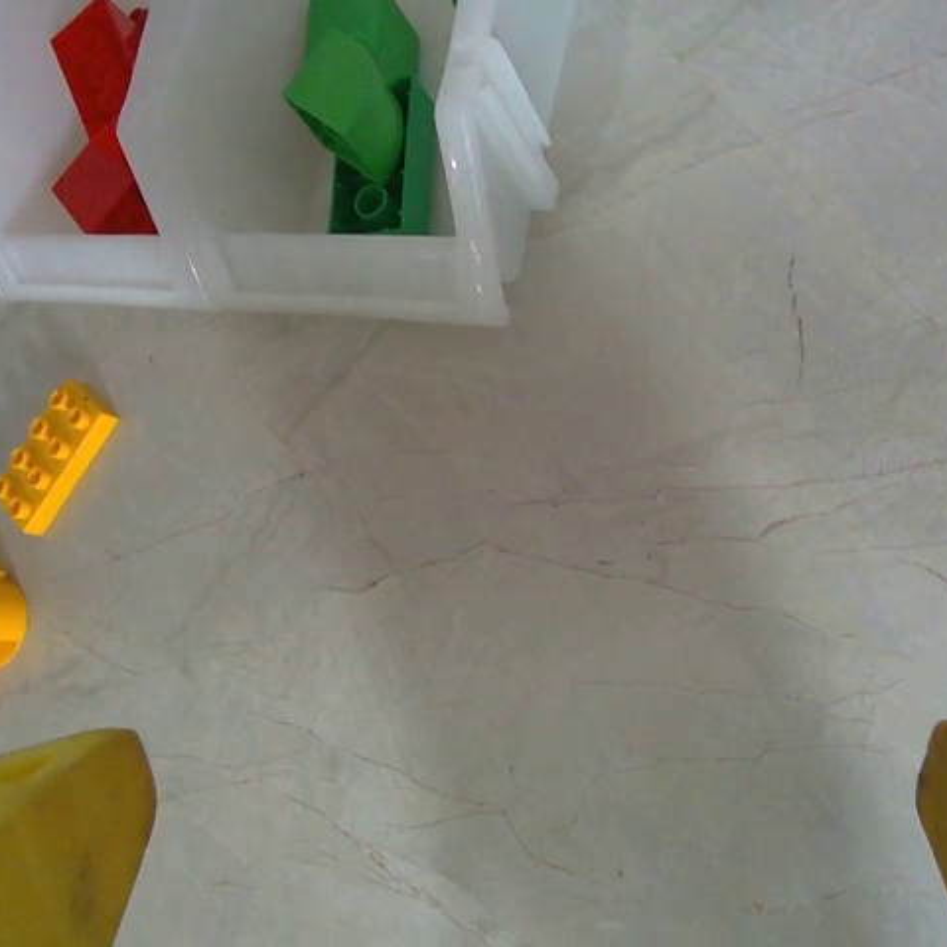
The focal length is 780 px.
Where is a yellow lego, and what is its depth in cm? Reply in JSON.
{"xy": [68, 438], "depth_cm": 33.5}
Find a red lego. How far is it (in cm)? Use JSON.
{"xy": [99, 188], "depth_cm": 32.0}
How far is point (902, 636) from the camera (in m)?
0.214
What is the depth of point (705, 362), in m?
0.250
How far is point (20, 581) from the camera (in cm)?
34.3
